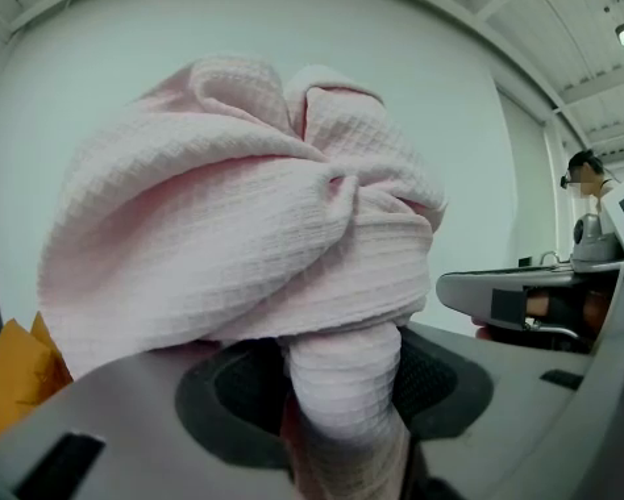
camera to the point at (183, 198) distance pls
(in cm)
Estimated at 6.5 centimetres.
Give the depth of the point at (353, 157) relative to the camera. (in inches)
About 3.0 inches from the camera.
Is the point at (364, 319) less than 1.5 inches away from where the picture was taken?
no
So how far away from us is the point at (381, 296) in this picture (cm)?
It's 6.5 centimetres away.
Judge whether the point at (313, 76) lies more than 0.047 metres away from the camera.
yes
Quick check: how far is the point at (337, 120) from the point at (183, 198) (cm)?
Close to 7.1 centimetres.
